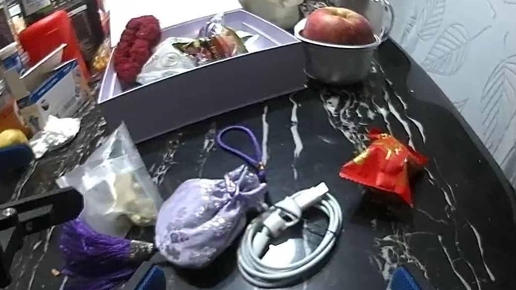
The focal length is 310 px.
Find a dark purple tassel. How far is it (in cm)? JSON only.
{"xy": [99, 263], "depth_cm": 17.8}
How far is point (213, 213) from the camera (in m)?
0.182
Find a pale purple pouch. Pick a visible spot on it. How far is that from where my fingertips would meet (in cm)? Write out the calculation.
Where the fingertips would meet: at (281, 261), depth ≈ 12.9 cm
Pale purple pouch: at (204, 216), depth ≈ 17.9 cm
Ahead = object depth - fingertip depth = 17.9 - 12.9 = 5.0 cm
Right of the fingertips ≈ -4.6 cm
Down from the fingertips ≈ -1.3 cm
Total distance = √(ahead² + right² + down²) = √(5.0² + (-4.6)² + (-1.3)²) = 6.9 cm
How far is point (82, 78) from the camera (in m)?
0.394
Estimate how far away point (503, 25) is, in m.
0.324
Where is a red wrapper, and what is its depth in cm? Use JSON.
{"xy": [383, 164], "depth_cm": 19.9}
